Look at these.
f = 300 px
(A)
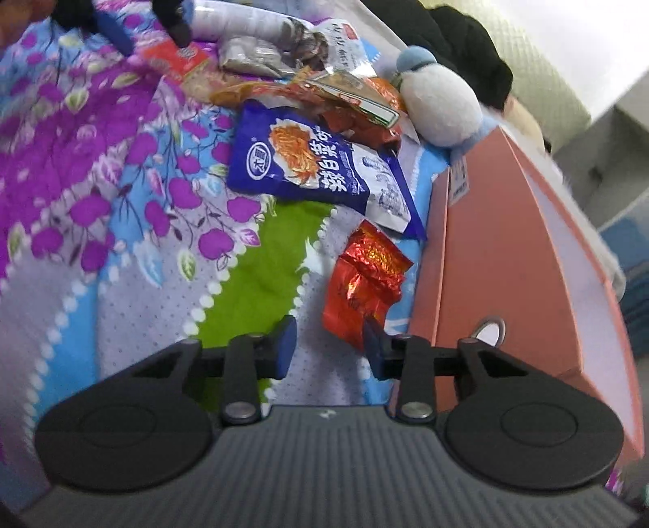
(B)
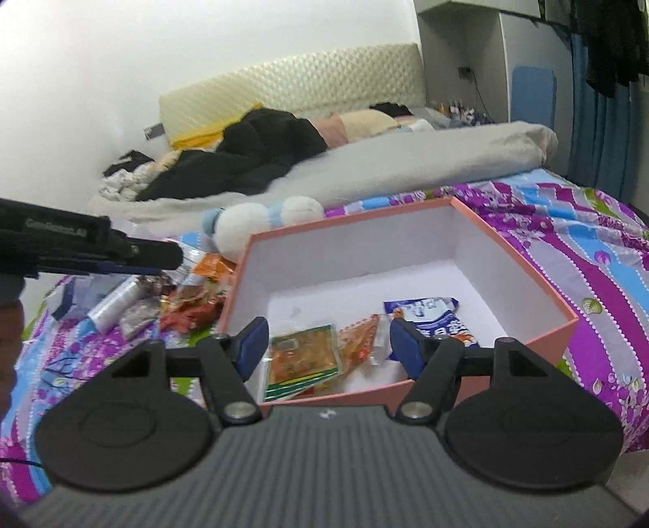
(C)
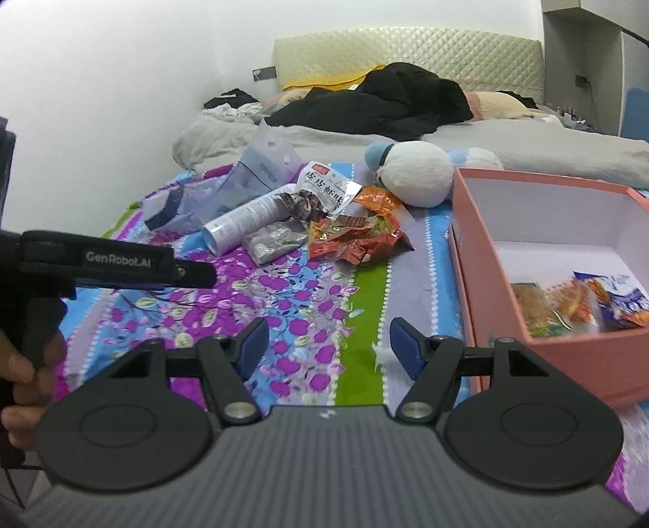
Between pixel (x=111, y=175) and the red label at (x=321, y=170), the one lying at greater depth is pixel (x=111, y=175).
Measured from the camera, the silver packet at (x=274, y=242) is 46.3 centimeters away.
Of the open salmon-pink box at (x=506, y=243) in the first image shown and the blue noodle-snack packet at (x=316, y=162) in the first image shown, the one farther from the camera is the blue noodle-snack packet.
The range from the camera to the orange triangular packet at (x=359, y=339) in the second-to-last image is 35.7 centimeters.
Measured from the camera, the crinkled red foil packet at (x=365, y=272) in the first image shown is 20.8 centimeters away.
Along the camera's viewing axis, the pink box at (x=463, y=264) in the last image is 33.3 centimeters out.
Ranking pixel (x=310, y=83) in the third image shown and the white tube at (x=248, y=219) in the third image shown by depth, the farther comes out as pixel (x=310, y=83) in the third image shown.
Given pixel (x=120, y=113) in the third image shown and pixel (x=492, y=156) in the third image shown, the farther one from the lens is pixel (x=120, y=113) in the third image shown.
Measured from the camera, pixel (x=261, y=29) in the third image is 166.5 centimeters away.
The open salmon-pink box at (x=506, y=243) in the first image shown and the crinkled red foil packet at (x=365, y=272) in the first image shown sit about 9.9 centimeters from each other.
